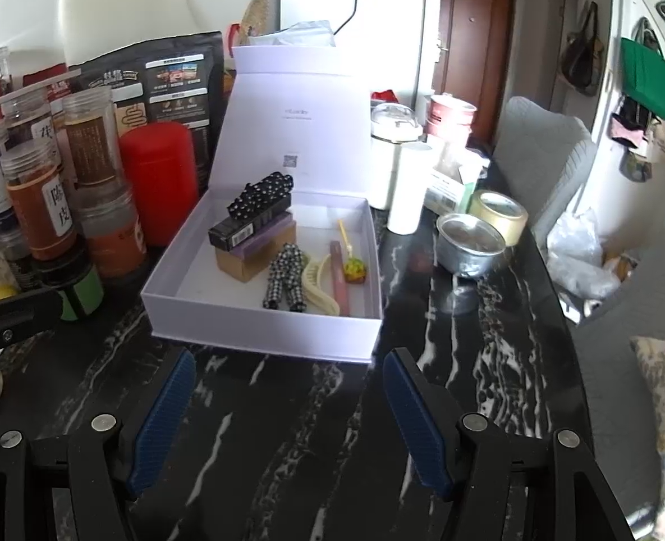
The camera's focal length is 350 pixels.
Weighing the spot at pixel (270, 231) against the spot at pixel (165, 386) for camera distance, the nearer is the spot at pixel (165, 386).
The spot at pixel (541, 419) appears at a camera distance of 277 millimeters.
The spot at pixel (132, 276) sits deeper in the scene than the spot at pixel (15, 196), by 152 millimeters.
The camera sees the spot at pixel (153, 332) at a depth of 313 millimeters.
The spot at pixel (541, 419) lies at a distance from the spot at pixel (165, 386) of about 343 millimeters.
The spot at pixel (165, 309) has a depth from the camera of 290 millimeters.
